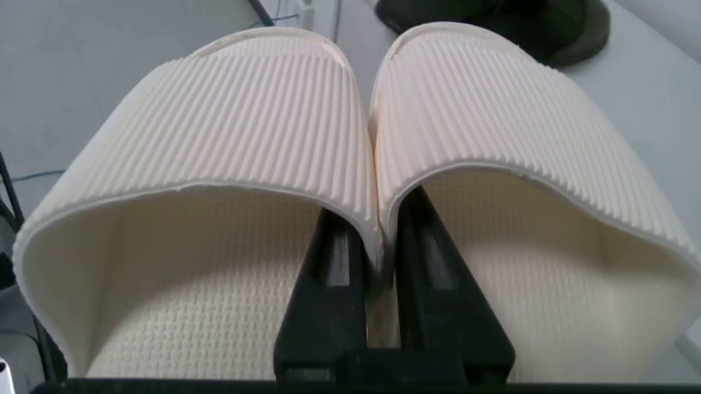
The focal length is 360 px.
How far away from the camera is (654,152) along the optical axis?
37.4 cm

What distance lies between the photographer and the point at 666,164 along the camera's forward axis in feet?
1.19

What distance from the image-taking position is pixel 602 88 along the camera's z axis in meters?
0.41

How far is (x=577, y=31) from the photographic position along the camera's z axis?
0.40 metres

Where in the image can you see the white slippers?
[219, 142]
